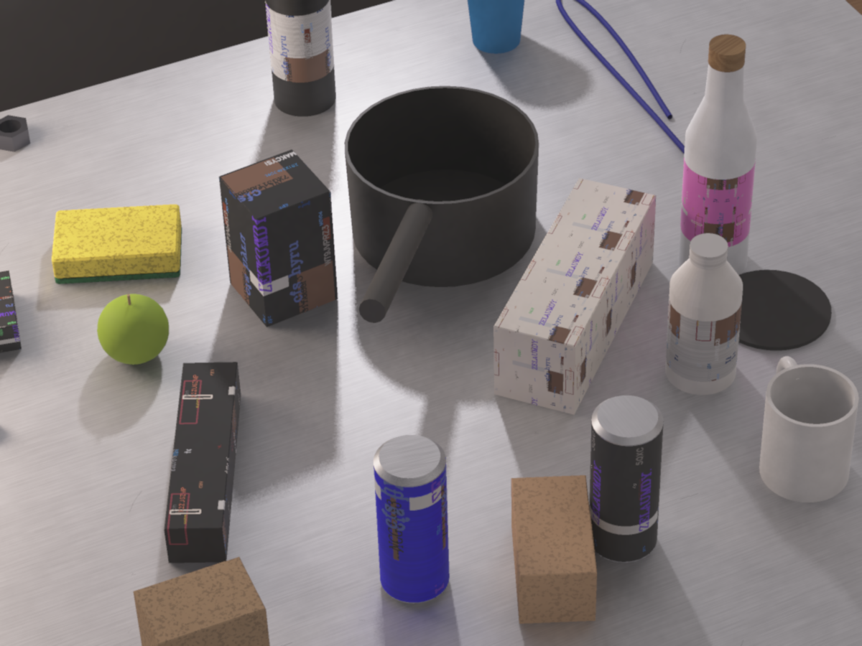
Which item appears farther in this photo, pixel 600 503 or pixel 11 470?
pixel 11 470

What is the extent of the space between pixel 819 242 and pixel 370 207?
0.40m

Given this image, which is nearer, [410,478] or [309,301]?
[410,478]

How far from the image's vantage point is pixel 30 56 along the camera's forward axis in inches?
97.37

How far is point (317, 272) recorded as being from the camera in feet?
6.74

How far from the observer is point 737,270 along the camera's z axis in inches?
82.26

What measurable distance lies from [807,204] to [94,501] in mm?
705

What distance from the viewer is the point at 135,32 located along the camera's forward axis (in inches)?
98.90

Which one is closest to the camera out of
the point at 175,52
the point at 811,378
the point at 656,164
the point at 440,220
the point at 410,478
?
the point at 410,478

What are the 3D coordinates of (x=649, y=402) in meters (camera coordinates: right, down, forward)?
(0.162, 0.059, 1.786)

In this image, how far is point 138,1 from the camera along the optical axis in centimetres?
249.1

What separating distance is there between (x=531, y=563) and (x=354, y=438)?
0.24m

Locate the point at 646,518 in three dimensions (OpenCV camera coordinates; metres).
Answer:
(0.162, 0.148, 1.816)

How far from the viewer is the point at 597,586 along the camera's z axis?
6.004 ft

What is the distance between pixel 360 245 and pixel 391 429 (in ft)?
0.74

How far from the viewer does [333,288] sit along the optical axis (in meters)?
2.08

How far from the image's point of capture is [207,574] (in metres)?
1.72
